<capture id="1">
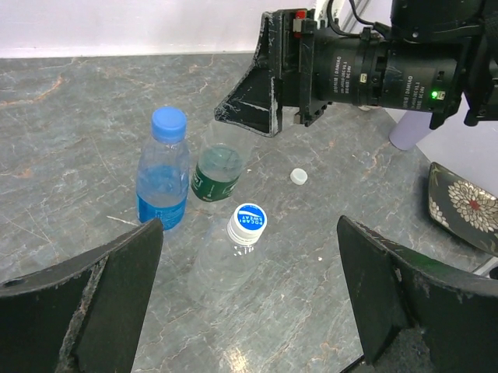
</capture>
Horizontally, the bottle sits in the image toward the left.
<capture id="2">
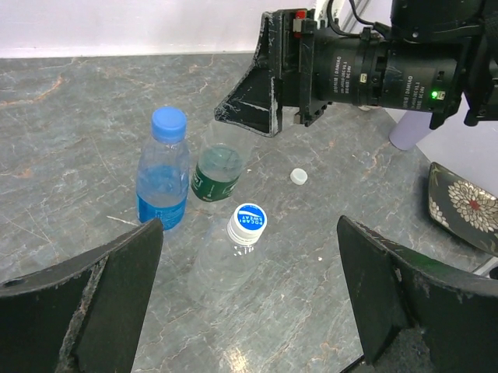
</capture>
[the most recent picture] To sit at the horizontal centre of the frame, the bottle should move right.
